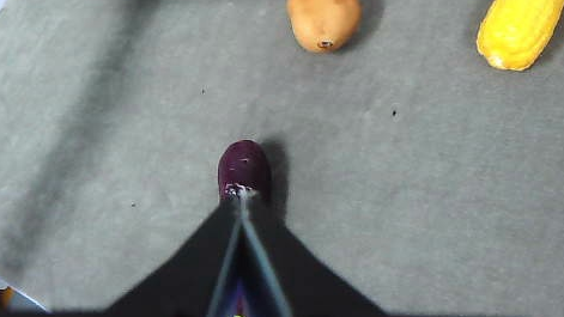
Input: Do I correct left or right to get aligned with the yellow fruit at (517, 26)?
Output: right
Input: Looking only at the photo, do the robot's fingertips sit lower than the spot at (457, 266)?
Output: no
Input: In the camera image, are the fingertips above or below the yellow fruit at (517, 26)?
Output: below
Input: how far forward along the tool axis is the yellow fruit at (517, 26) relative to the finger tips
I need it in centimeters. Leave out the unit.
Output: 25.0
